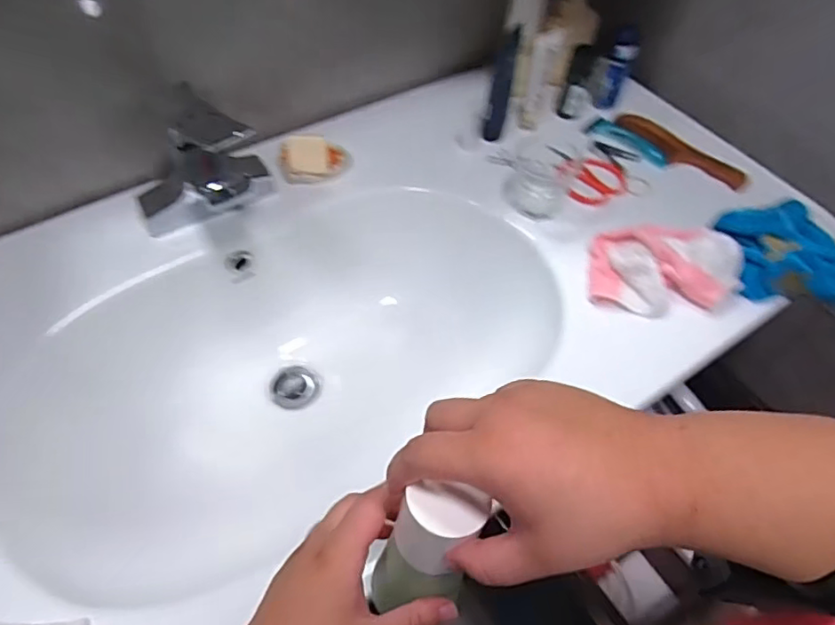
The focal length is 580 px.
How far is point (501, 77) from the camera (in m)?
0.682
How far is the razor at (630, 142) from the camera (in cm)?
74.0
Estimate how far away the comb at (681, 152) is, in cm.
72.6
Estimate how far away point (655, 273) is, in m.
0.582
